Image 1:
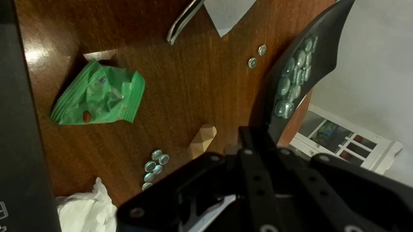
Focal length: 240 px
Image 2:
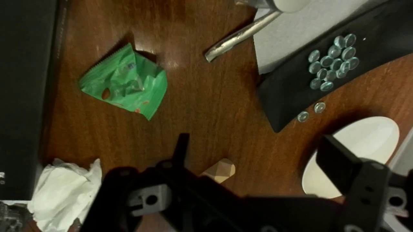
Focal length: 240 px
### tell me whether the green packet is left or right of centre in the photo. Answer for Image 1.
Left

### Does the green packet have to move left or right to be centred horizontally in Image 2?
Right

